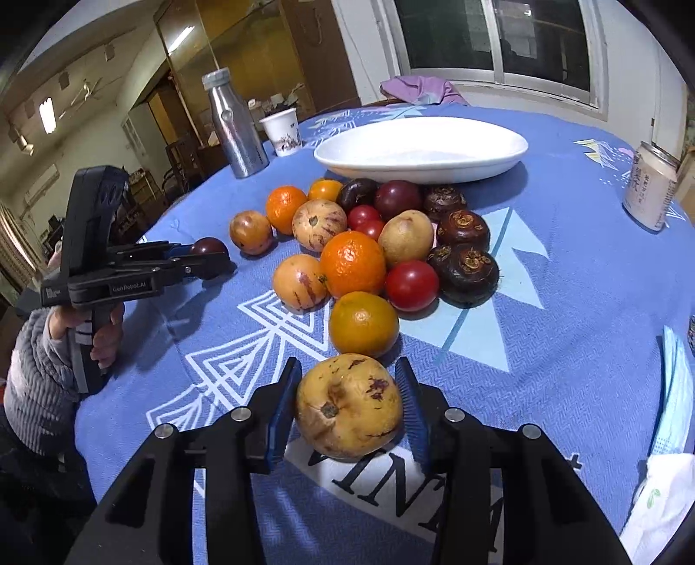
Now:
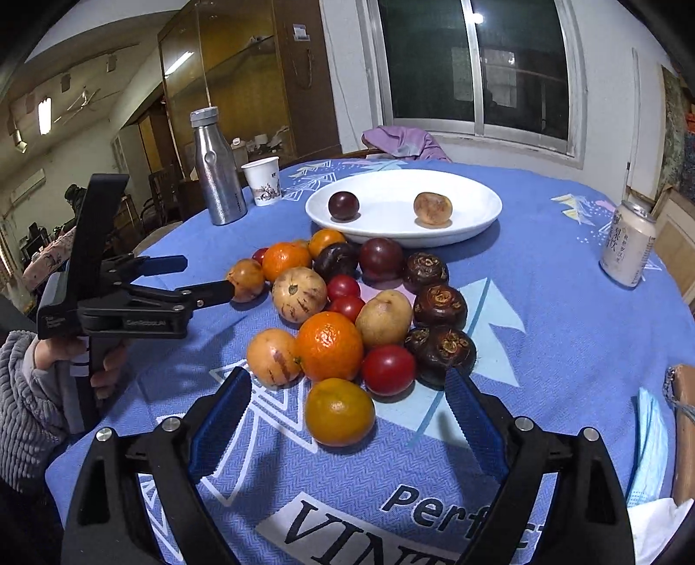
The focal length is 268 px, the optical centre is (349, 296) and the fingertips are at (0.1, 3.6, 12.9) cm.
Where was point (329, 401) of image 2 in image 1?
[352, 311]
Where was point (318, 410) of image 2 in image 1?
[341, 322]
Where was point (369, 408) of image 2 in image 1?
[393, 319]
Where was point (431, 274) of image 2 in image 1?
[452, 201]
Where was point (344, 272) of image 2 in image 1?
[364, 205]
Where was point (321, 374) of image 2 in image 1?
[345, 289]
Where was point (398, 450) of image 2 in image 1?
[424, 366]
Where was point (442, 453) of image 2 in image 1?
[468, 371]
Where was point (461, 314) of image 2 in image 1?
[484, 236]
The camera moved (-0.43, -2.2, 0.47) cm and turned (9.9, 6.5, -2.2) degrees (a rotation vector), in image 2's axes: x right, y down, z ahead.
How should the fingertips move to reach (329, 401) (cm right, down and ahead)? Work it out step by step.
Same point in image 1: (352, 311)
Lens distortion: too large to triangulate
Depth by eye ~ 12.5 cm
Right of the camera ~ -1.0 cm
Down from the camera ~ 5.2 cm
Offset = (right, down, depth) - fingertips = (-1.0, 5.2, 12.5) - (0.1, 3.6, 12.9) = (-1.1, 1.6, -0.4) cm
Between the fingers? maybe
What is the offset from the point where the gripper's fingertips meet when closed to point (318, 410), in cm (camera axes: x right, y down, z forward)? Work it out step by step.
Same point in image 1: (341, 322)
Lens distortion: too large to triangulate
Depth by eye ~ 12.5 cm
Right of the camera ~ -1.6 cm
Down from the camera ~ 5.7 cm
Offset = (right, down, depth) - fingertips = (-1.6, 5.7, 12.5) - (0.1, 3.6, 12.9) = (-1.7, 2.1, -0.4) cm
Between the fingers? no
